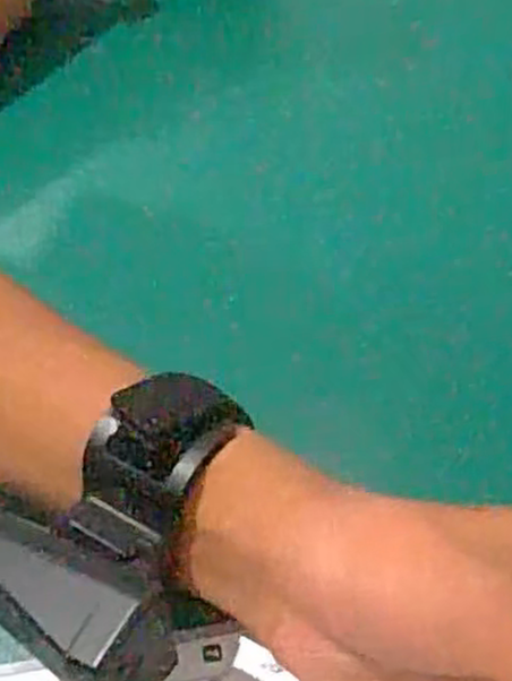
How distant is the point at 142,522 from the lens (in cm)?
25.7

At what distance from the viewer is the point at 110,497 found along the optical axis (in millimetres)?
260

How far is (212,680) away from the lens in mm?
264

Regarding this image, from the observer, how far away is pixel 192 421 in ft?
0.840

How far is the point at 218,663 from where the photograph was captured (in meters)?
0.267

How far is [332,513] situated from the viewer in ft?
0.755

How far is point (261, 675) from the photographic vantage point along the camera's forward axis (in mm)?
263

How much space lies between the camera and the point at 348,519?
0.744 ft

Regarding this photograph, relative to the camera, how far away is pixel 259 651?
0.269m
